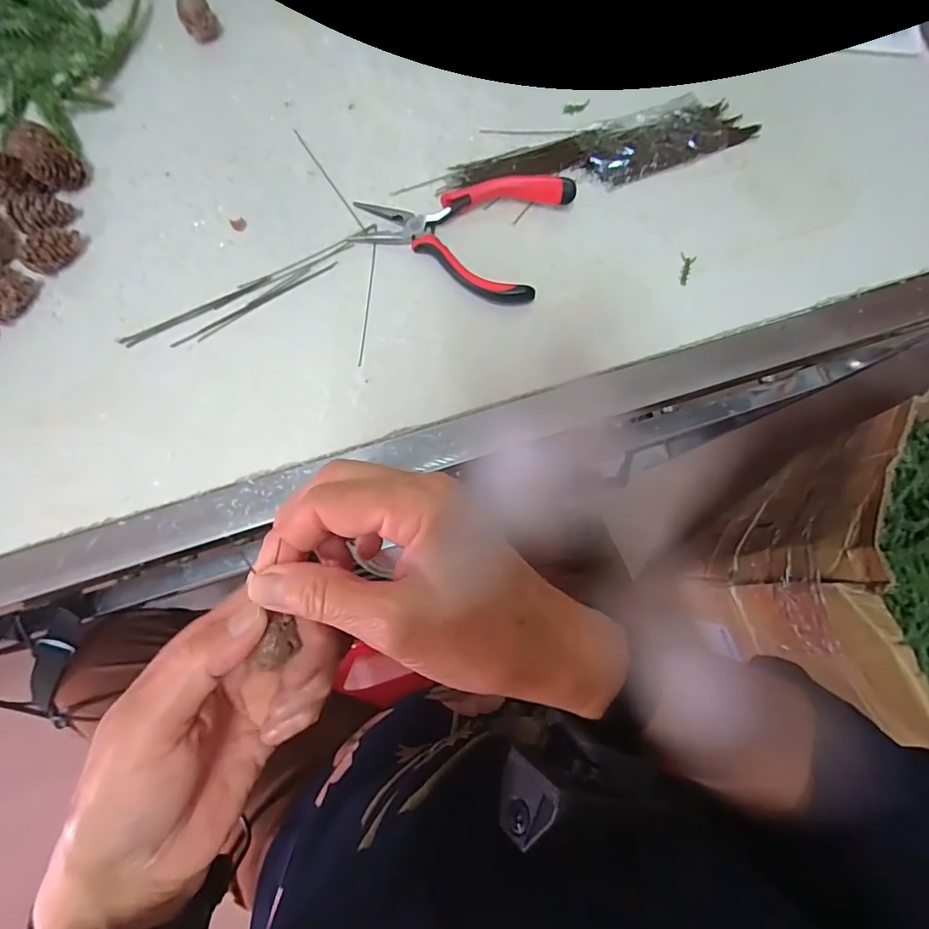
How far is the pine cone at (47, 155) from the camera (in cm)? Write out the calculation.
Edge pixels: (14, 127), (79, 189)
Physical size across the view ~ 5.8 cm
Apparent size = sqrt((79 - 14)**2 + (189 - 127)**2) = 90 px
Focal length ~ 500 px
Distance = focal length * physical size / apparent size = 500 * 5.8 / 90 = 32.2 cm
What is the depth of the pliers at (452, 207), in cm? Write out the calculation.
Edge pixels: (353, 203), (571, 203)
Physical size across the view ~ 14.2 cm
Apparent size = 571 - 353 = 218 px
Distance = focal length * physical size / apparent size = 500 * 14.2 / 218 = 32.6 cm
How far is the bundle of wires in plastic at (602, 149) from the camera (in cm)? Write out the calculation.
Edge pixels: (445, 189), (727, 104)
Physical size across the view ~ 20.3 cm
Apparent size = sqrt((727 - 445)**2 + (189 - 104)**2) = 295 px
Distance = focal length * physical size / apparent size = 500 * 20.3 / 295 = 34.4 cm
